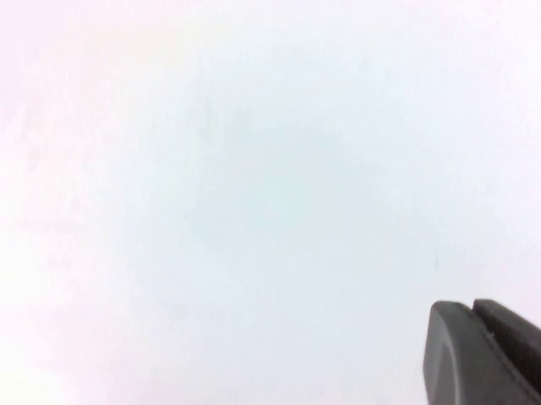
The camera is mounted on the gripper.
<question>Say the depth of the spot at (x=503, y=147). Use m. Roughly is fine.</question>
<answer>0.62 m</answer>
<question>What's the distance to the spot at (x=27, y=189) from the camera position in m? Roughly is fine.</question>
<answer>0.62 m</answer>
<question>Tell me how far into the scene the spot at (x=498, y=87) sits, measured from the camera. Use m. Roughly is fine.</question>
<answer>0.62 m</answer>
<question>i need the depth for the spot at (x=88, y=97)
Use m. Roughly is fine.</question>
<answer>0.61 m</answer>
<question>Does the gap between the lens and the spot at (x=473, y=127) exceed 1 m?</question>
<answer>no</answer>
<question>Need depth of the spot at (x=32, y=316) from the camera. Use m. Roughly is fine.</question>
<answer>0.62 m</answer>
<question>Would you say the spot at (x=410, y=227) lies more than 1 m from where the camera is?</question>
<answer>no</answer>
